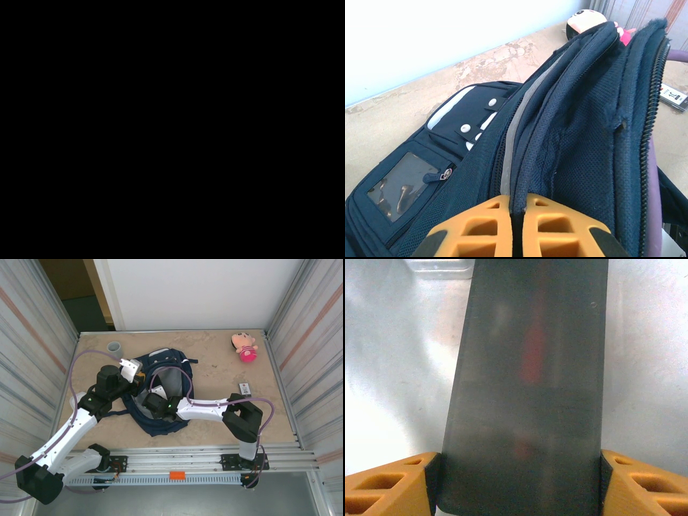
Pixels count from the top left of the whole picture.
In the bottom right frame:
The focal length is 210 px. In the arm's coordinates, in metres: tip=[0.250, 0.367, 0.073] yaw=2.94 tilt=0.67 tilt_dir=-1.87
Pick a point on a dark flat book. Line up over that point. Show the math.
Dark flat book: at (527, 366)
Going straight down, the gripper lands at: (519, 466)
Gap right in the picture ≈ 0.003 m
Gap up in the picture ≈ 0.044 m
Picture right, in the arm's axes = (cos(yaw), sin(yaw)) = (cos(2.94), sin(2.94)) = (-0.980, 0.200)
Picture up, in the arm's axes = (-sin(yaw), cos(yaw)) = (-0.200, -0.980)
Move = gap right × picture right + gap up × picture up = 0.003 × (-0.980, 0.200) + 0.044 × (-0.200, -0.980) = (-0.012, -0.043) m
Target = tip + move = (0.250, 0.367) + (-0.012, -0.043) = (0.238, 0.324) m
Length of the move = √((-0.012)² + (-0.043)²) = 0.045 m
Lined up before moving (within 0.02 m)? 0.045 ≥ 0.02, so no
